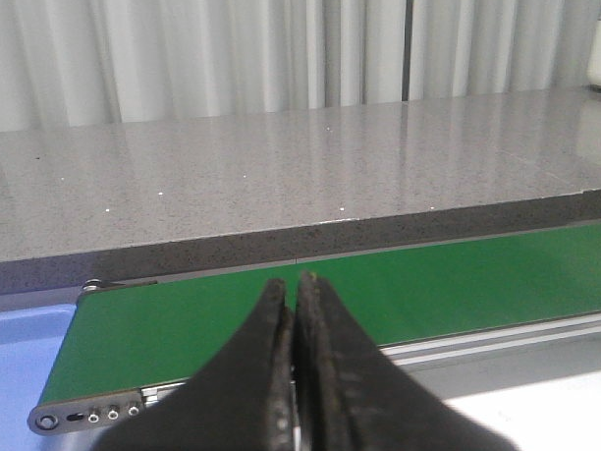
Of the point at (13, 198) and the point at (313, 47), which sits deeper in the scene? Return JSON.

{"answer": "point at (313, 47)"}

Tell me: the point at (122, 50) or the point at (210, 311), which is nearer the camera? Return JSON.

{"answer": "point at (210, 311)"}

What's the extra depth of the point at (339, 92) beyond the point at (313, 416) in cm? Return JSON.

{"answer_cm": 110.8}

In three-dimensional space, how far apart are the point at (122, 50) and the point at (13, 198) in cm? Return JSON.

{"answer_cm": 48.1}

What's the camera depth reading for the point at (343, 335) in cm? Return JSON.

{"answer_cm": 9.1}

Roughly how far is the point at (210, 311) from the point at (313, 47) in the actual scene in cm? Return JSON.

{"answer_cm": 82.8}

